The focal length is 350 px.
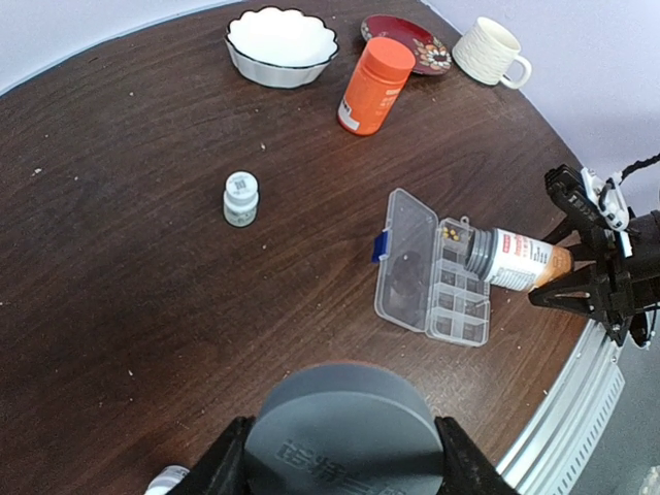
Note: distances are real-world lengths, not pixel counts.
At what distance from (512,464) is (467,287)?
0.202m

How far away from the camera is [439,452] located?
7.1 centimetres

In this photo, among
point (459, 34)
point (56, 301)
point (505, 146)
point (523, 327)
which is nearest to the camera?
point (56, 301)

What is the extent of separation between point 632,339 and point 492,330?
1.060 ft

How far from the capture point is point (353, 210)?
1.136 feet

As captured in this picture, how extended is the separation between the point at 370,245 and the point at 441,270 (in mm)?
76

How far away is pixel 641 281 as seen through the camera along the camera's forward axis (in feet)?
0.726

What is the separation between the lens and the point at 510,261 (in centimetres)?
28.6

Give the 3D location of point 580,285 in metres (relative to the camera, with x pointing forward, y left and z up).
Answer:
(0.247, -0.204, -0.023)

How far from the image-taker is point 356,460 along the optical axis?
72mm

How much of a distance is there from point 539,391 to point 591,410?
113 millimetres

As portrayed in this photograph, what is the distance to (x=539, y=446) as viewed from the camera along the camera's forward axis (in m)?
0.310

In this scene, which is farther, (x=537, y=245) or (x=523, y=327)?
(x=523, y=327)

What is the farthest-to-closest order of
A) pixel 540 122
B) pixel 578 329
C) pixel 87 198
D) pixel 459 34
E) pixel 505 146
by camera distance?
pixel 459 34, pixel 540 122, pixel 505 146, pixel 578 329, pixel 87 198

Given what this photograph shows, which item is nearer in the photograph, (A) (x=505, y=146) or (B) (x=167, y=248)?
(B) (x=167, y=248)

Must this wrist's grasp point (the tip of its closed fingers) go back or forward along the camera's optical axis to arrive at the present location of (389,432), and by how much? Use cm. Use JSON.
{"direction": "back", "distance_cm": 2.2}

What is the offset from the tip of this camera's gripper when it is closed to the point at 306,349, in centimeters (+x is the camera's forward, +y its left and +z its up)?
(19.2, 2.9, -2.4)

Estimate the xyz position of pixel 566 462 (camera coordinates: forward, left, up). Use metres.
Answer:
(0.309, -0.276, -0.248)

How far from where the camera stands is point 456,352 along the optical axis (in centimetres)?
32.3

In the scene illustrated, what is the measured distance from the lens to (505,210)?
1.357ft

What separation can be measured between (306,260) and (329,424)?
0.810 feet

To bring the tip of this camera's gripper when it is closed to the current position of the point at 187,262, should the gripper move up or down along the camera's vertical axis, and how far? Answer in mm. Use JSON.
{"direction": "up", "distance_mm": 49}

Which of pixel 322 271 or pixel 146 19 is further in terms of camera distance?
pixel 146 19

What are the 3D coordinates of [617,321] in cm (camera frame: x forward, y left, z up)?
(25.0, -25.9, -5.9)

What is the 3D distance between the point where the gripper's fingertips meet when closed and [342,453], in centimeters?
2.3

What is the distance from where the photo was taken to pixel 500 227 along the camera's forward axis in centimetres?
40.0

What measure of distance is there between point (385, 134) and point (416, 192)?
0.083 meters
